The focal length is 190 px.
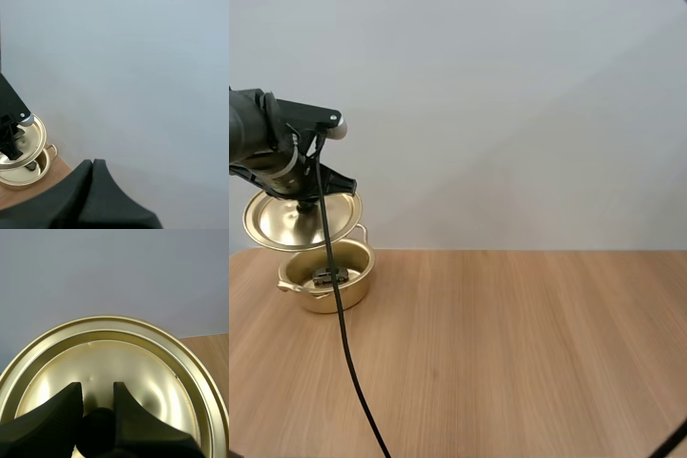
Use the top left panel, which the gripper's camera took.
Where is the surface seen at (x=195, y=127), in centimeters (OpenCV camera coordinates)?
(16.3, 2.6, 37.0)

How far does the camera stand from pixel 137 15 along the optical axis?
0.368m

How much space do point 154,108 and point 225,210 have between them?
0.864 ft

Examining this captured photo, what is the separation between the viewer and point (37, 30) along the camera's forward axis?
1.774ft

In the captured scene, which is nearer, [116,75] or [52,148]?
[116,75]

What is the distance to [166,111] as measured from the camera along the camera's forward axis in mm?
394

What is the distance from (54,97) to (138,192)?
38.5 cm

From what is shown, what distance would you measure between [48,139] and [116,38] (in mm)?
469

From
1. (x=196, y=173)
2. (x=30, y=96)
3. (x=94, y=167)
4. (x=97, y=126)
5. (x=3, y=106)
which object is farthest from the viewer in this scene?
(x=30, y=96)

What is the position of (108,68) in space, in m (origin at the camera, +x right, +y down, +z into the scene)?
(-0.014, -0.111, 0.444)

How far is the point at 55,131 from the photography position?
0.662m

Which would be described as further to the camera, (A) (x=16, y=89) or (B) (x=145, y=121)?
(A) (x=16, y=89)

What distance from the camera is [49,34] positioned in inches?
20.43

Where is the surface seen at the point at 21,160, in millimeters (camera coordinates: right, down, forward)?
(-219, 109, 431)

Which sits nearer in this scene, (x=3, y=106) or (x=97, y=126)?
(x=3, y=106)

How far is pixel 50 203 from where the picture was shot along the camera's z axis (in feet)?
0.196

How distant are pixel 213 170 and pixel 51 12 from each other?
545 millimetres

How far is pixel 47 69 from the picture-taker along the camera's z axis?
0.574 metres

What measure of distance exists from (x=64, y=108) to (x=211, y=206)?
1.543ft

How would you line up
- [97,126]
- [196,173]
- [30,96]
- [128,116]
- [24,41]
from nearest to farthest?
[196,173]
[128,116]
[97,126]
[24,41]
[30,96]

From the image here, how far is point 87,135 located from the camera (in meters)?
0.562

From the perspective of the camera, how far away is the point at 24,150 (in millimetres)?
458
